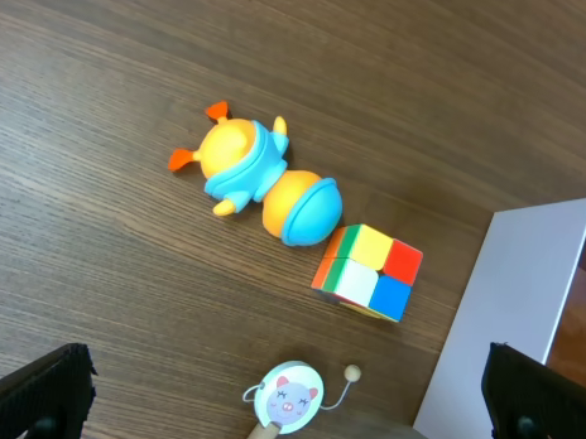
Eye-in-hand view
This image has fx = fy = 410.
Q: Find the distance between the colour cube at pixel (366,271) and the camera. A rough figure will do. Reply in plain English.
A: 26 centimeters, roughly.
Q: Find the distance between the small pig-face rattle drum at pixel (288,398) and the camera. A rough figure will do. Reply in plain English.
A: 27 centimeters, roughly.
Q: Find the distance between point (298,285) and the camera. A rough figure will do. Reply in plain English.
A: 30 centimeters, roughly.
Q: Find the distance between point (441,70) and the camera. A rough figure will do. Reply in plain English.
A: 36 centimeters, roughly.
